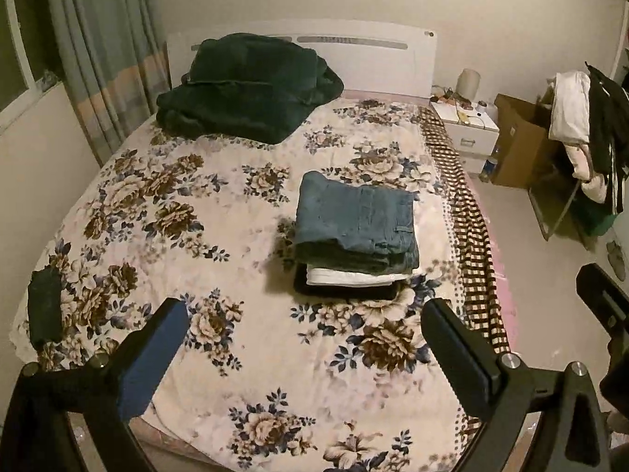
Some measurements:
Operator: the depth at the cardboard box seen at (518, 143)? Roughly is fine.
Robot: 146 cm
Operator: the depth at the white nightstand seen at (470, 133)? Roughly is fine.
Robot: 150 cm
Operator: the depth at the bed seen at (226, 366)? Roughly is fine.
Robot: 61 cm
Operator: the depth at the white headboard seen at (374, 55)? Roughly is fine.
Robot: 154 cm
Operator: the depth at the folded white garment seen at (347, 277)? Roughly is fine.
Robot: 64 cm
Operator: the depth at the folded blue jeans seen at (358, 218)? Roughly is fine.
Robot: 67 cm
